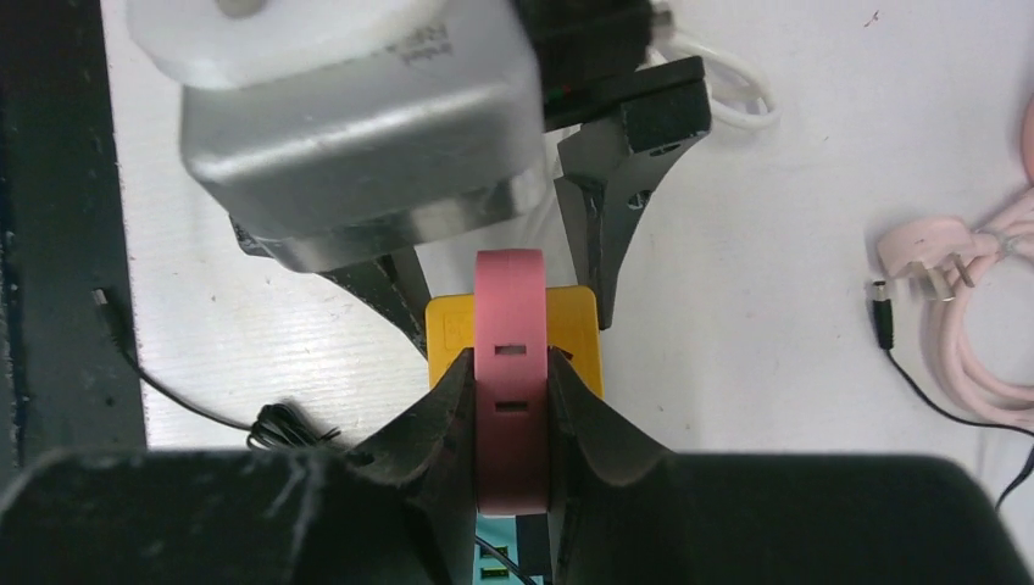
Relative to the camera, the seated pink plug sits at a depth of 0.115 m.
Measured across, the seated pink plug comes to 0.015 m.
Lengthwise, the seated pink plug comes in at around 0.057 m.
